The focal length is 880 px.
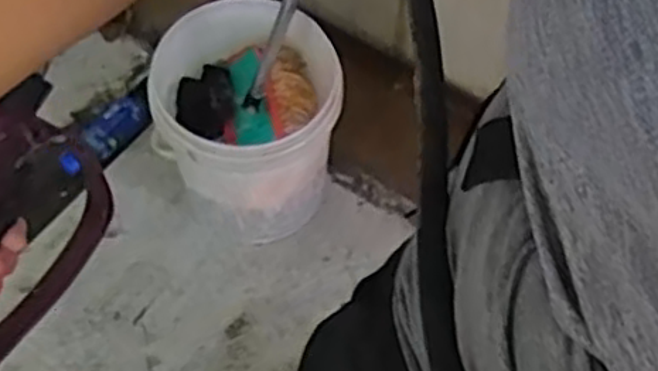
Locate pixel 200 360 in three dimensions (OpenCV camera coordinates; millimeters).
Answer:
(-206, 278, 1456)

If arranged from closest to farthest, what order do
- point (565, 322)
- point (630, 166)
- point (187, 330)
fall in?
point (630, 166) < point (565, 322) < point (187, 330)

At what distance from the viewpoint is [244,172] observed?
131.2cm

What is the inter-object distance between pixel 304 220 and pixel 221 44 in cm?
34.6

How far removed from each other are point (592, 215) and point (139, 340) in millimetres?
1292

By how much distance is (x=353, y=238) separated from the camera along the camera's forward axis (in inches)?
61.26

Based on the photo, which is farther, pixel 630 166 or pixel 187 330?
pixel 187 330

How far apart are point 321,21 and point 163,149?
356mm

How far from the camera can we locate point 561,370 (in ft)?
1.114

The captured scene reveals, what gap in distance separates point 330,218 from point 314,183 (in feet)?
0.253

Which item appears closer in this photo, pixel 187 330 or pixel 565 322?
pixel 565 322

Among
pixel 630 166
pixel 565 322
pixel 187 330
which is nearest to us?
pixel 630 166

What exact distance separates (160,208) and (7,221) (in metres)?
1.152

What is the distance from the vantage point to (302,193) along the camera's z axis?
152.0cm

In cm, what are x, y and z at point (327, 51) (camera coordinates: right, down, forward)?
(-0.2, -22.9, 149.6)

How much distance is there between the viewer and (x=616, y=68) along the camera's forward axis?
22.0 centimetres

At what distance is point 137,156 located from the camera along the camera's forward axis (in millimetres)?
1682

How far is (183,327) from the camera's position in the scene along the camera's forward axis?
4.883 feet

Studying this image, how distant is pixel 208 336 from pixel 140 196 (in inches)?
12.57

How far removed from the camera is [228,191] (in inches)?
54.60

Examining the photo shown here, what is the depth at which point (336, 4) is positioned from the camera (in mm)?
1533

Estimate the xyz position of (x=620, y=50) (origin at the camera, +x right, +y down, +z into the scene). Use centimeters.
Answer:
(7.4, -3.4, 21.9)
